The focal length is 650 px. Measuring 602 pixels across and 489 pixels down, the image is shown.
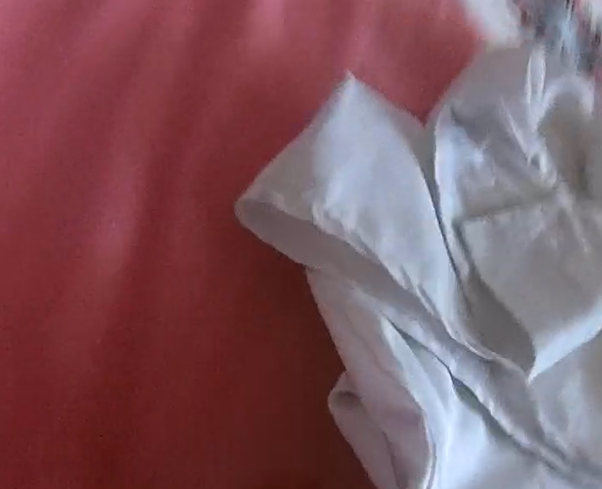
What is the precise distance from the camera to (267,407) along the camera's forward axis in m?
0.170

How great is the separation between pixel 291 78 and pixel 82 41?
74mm

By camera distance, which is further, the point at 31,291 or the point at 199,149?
the point at 199,149

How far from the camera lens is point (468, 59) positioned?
29.6cm

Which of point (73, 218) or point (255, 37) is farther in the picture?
point (255, 37)

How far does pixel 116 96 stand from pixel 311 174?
0.216 ft

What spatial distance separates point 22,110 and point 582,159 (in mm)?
218

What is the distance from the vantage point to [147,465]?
148 millimetres

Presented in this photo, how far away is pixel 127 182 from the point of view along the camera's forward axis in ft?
0.578

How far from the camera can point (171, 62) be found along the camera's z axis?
0.201 meters

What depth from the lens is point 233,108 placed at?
205 millimetres

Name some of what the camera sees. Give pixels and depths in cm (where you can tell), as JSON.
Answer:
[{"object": "white garment", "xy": [539, 297]}, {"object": "pink blanket", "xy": [53, 297], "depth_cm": 15.4}]

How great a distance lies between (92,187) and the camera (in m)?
0.170

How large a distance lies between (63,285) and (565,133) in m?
0.210

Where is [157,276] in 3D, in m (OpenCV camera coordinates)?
(-0.038, 0.007, 0.170)

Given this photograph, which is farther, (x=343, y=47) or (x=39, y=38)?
(x=343, y=47)

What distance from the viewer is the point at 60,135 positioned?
0.568ft

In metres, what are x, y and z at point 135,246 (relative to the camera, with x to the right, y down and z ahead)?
(-0.044, -0.001, 0.170)
